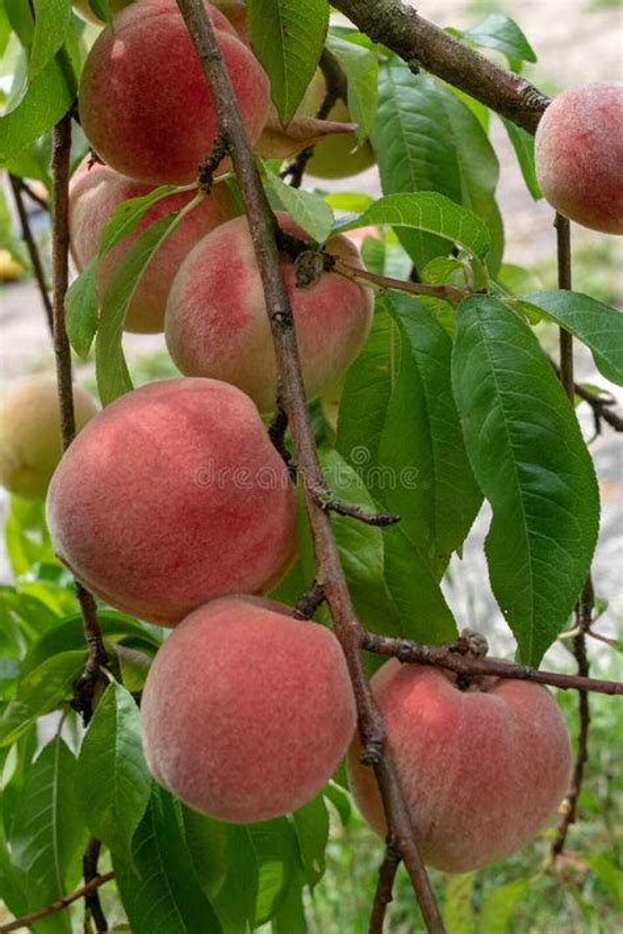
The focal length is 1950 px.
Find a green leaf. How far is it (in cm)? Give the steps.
Pixel: (526, 472)
Edge pixels: (492, 298), (539, 661)
Size in pixels = sqrt((539 - 492)**2 + (661 - 298)**2) = 366 px
Physical size ~ 10.5 cm
Distance from the camera = focal length * physical size / size in pixels = 1950 * 10.5 / 366 = 55.9 cm
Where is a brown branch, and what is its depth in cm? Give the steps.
Pixel: (67, 393)
Edge pixels: (57, 125), (88, 719)
Size in pixels = sqrt((88 - 57)**2 + (719 - 125)**2) = 595 px
Physical size ~ 20.3 cm
Distance from the camera = focal length * physical size / size in pixels = 1950 * 20.3 / 595 = 66.5 cm
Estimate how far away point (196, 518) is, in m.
0.51
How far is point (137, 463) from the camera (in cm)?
51.6
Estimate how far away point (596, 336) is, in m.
0.58
